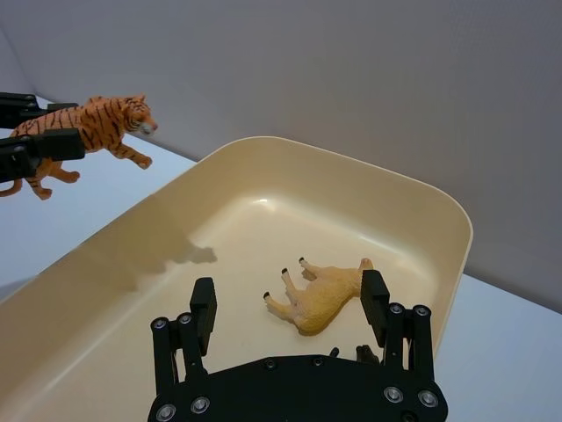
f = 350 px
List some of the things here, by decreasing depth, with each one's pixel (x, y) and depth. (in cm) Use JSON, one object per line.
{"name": "beige plastic bin", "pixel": [76, 339], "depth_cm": 28.1}
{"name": "yellow toy animal", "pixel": [312, 309], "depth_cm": 28.1}

